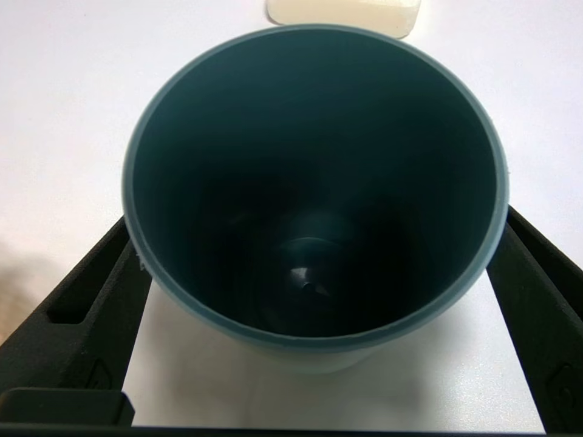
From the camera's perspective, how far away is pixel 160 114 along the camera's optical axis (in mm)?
84

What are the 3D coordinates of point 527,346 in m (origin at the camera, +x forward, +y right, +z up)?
(0.087, 0.052, -0.028)

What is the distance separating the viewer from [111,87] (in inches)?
9.35

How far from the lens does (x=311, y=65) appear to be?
95 millimetres

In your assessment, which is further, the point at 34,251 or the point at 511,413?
the point at 34,251

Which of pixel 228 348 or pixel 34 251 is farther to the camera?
pixel 34 251

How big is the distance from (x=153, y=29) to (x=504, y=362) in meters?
0.273

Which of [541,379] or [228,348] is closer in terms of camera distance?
[541,379]

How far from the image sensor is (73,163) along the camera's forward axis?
21.5cm

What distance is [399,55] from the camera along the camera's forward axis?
88 mm

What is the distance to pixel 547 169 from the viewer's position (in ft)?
0.652

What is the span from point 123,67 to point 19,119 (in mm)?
69

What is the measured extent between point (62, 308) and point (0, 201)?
17.3 cm

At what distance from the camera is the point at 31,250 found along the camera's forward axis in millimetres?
194

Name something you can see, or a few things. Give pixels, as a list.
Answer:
- cup (316,182)

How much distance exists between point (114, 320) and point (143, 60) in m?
0.212

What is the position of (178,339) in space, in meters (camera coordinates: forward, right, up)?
(0.171, -0.050, -0.053)

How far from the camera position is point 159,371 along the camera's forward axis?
0.166 m
